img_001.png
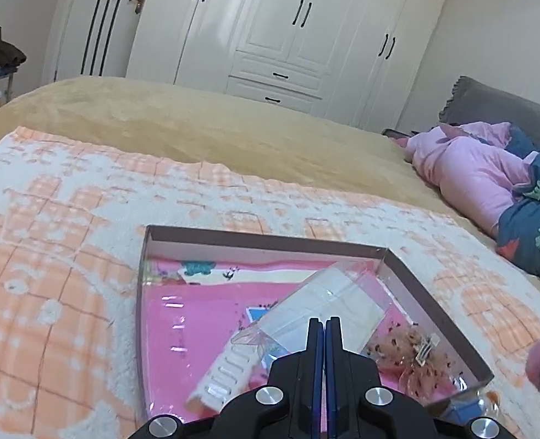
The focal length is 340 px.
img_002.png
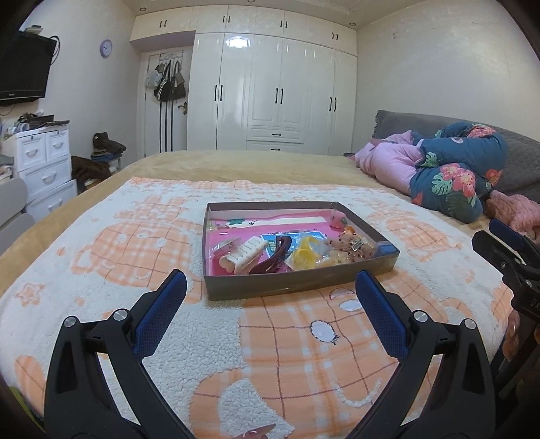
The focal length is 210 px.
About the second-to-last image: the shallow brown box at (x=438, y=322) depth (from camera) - 32.8 cm.
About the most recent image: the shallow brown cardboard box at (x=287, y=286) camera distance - 24.7 cm.
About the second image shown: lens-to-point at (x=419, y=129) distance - 139.2 cm.
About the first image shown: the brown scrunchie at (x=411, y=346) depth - 27.6 cm.
